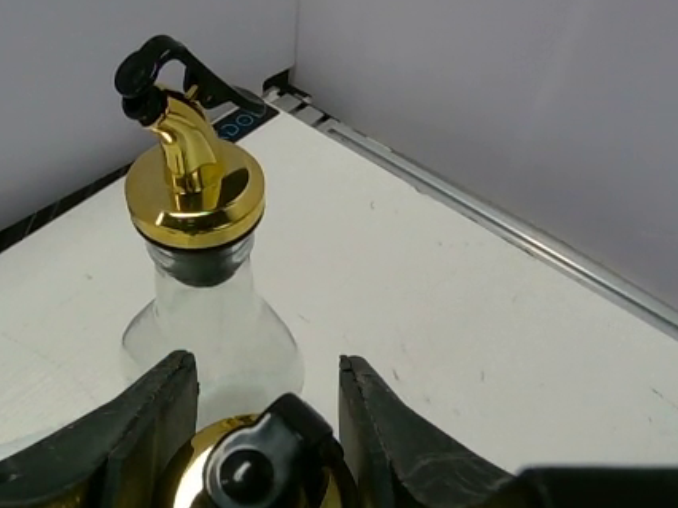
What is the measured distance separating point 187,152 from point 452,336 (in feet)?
1.134

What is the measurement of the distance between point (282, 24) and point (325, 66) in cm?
5.8

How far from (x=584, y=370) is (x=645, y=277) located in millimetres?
150

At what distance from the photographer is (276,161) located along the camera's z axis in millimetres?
563

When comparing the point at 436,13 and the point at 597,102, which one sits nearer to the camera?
the point at 597,102

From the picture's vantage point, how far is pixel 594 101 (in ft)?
1.627

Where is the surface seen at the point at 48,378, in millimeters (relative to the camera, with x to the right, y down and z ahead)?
(-195, 83, 400)

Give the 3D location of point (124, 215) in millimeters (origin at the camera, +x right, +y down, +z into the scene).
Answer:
(-175, -31, 503)

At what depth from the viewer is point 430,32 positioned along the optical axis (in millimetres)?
546

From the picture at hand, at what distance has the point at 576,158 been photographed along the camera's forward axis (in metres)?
0.531

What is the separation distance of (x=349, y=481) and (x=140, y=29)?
464 mm

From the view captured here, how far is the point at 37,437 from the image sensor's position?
374 millimetres

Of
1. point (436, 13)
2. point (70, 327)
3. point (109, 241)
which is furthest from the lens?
point (436, 13)

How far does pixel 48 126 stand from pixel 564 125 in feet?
1.338

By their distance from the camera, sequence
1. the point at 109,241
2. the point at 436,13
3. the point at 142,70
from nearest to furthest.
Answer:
1. the point at 142,70
2. the point at 109,241
3. the point at 436,13

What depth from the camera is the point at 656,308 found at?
53.3 centimetres

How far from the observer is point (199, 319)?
0.604ft

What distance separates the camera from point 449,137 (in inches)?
23.59

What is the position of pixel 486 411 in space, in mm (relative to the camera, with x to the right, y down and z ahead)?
(98, 106, 419)

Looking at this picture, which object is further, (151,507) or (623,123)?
(623,123)

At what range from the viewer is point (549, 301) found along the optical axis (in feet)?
1.595

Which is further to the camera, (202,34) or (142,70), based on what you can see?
(202,34)

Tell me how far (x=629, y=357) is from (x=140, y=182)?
1.348 feet
